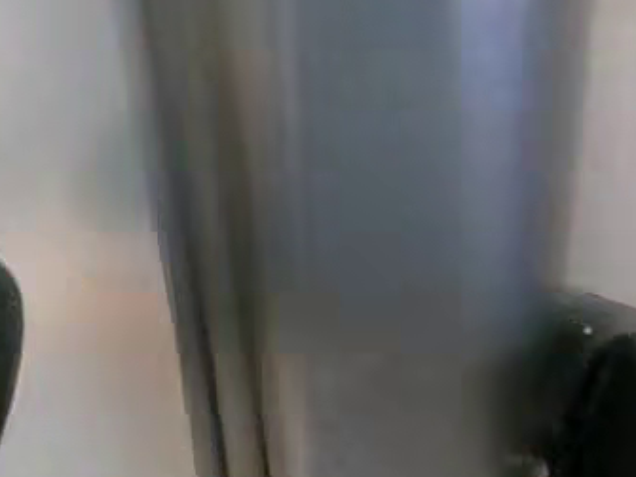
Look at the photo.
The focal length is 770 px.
the surface at column 562, row 424 camera range: 8.7 centimetres
the surface at column 443, row 50 depth: 7.9 centimetres
depth reading for the surface at column 232, row 457: 10.1 centimetres
